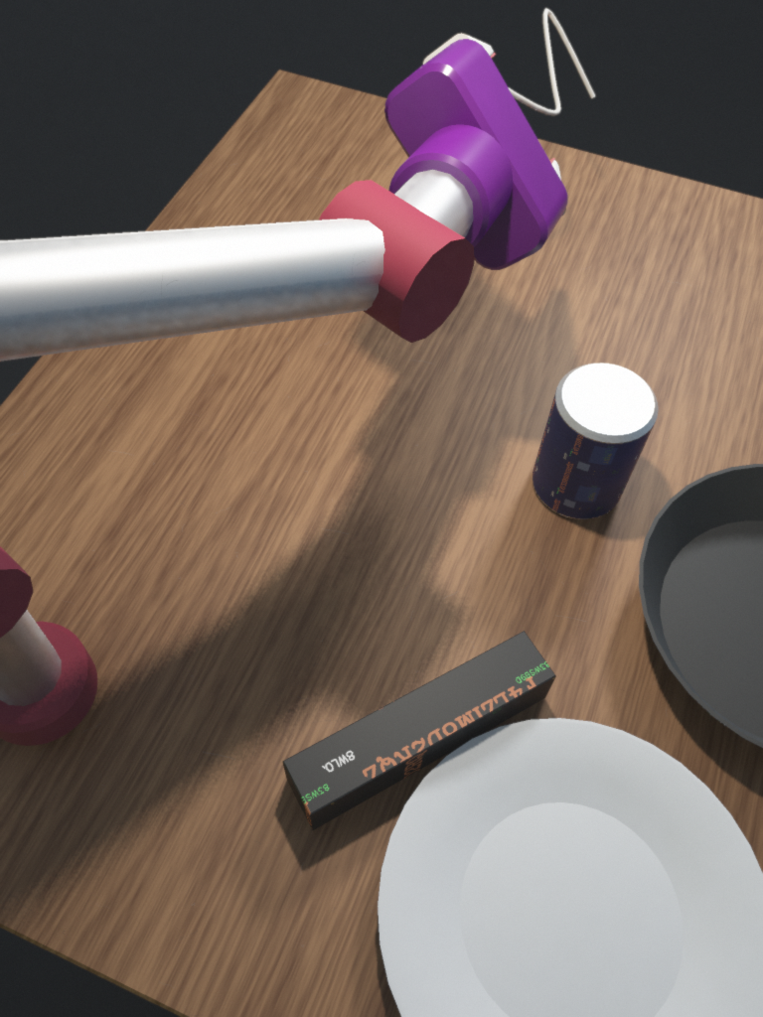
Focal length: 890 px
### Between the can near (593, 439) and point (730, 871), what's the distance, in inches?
11.5 in

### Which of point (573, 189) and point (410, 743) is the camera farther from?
point (573, 189)

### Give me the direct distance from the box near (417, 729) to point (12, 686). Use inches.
10.1 in

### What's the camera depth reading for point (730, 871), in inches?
22.0 in

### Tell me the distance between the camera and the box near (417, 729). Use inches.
22.7 in

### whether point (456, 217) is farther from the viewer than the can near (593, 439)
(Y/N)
N

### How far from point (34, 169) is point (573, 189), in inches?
63.7 in

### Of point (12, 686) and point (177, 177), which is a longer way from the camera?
point (177, 177)

